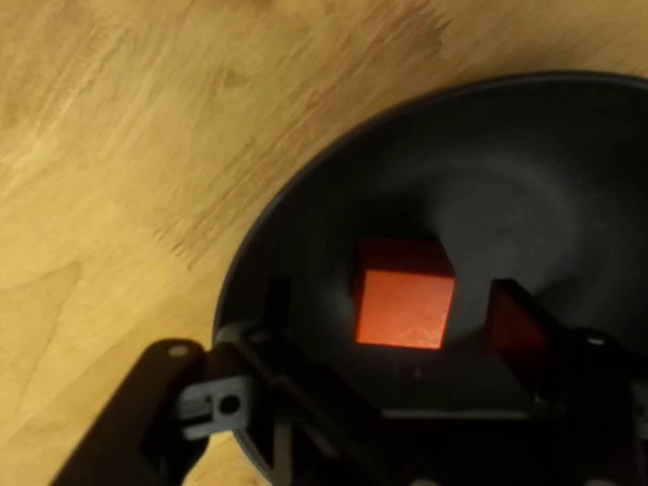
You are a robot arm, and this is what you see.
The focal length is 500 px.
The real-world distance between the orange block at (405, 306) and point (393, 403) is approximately 6.7 centimetres.
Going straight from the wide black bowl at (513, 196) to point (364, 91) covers 6.8 centimetres.
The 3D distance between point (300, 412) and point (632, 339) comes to 16.4 centimetres.
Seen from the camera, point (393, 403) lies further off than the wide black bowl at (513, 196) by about 3.2 centimetres.
